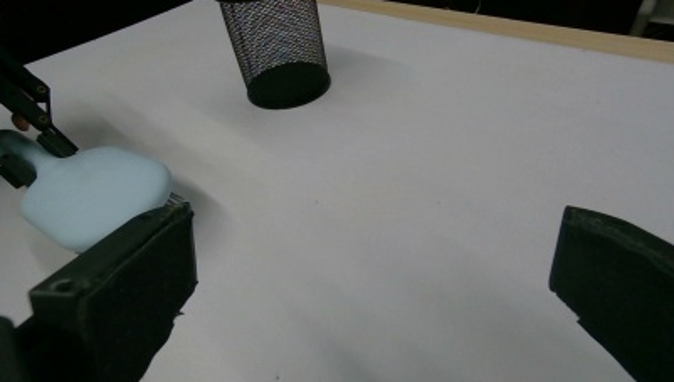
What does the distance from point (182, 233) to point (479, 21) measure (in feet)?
1.648

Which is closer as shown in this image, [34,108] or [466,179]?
[466,179]

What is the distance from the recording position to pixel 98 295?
2.21 inches

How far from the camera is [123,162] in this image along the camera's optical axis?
0.242 meters

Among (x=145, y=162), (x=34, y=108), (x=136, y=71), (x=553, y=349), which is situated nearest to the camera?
(x=553, y=349)

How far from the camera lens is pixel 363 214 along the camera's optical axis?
23.0 cm

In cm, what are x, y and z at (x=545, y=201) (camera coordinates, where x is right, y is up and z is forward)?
(12.4, -0.6, 21.6)

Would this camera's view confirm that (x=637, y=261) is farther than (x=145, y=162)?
No

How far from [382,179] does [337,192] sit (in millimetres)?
32

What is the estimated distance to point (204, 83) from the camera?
0.395 meters

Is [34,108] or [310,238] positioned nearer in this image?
[310,238]

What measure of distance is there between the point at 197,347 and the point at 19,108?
8.88 inches

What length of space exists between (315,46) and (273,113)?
0.069 metres

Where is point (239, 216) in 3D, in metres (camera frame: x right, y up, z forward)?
(-0.065, -0.017, 0.244)

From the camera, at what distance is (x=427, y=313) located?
17.8 centimetres

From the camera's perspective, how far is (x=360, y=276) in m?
0.198

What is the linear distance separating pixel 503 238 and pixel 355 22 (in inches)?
14.19

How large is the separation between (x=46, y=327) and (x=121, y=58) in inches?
21.28

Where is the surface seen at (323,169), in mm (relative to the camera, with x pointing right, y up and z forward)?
(-10, 16, 266)

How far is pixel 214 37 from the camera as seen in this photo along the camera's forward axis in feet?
1.616

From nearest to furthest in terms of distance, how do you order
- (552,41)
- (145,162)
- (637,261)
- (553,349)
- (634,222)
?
(637,261) → (553,349) → (634,222) → (145,162) → (552,41)

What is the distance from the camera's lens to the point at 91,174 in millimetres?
237

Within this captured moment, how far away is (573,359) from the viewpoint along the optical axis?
15.4 cm
